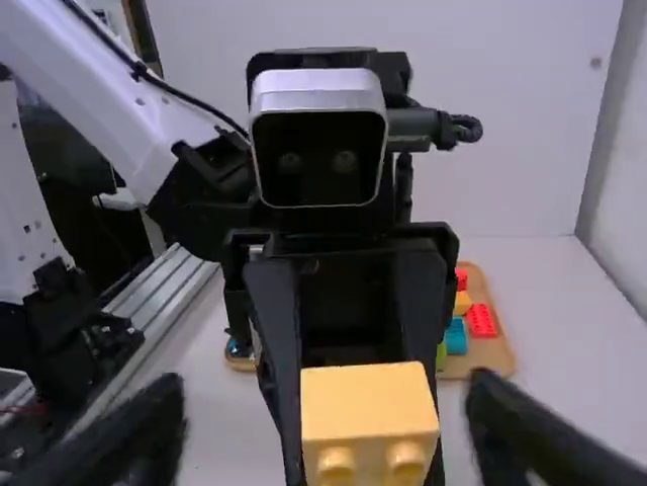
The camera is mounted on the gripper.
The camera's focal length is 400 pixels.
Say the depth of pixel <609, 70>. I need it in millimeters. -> 633 millimeters
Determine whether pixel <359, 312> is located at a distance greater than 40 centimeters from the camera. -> no
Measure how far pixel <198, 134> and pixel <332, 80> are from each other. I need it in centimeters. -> 17.3 centimeters
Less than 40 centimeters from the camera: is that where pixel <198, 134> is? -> yes
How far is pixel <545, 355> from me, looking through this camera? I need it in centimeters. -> 50.0 centimeters
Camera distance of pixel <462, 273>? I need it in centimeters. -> 62.7 centimeters
